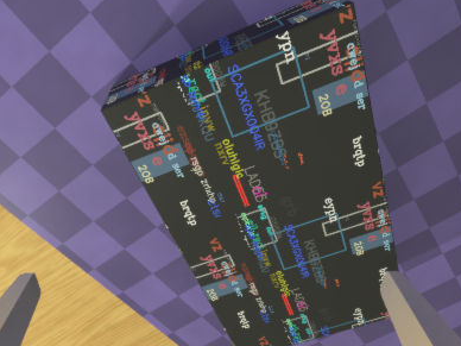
Q: Which direction and how far sideways to align the fingertips with the box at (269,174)? (Unit: centimeters) Round it. Write numbers in words.
A: Right: four centimetres
Q: How far does the arm still need to advance before the fingertips are even with the box? (Unit: centimeters) Round it. Write numbers in words.
A: Thirteen centimetres
Q: How much does the wrist need to advance for the fingertips to be even with the point at (377,221)? (Unit: centimeters) Round it. Write numbers in words.
A: Fourteen centimetres
Q: How far must I translate sideways so my jaws align with the point at (377,221)? (Unit: centimeters) Round it. Write numbers in words.
A: Right: eleven centimetres
Q: Would a 8 centimetres advance of the TCP along its approach vector fall short of the point at (434,115)? (yes/no)
A: Yes
Q: how much do we shift the wrist sideways to center the fingers on the point at (434,115)
(Unit: centimeters) Round it. Write numbers in words.
A: Right: sixteen centimetres
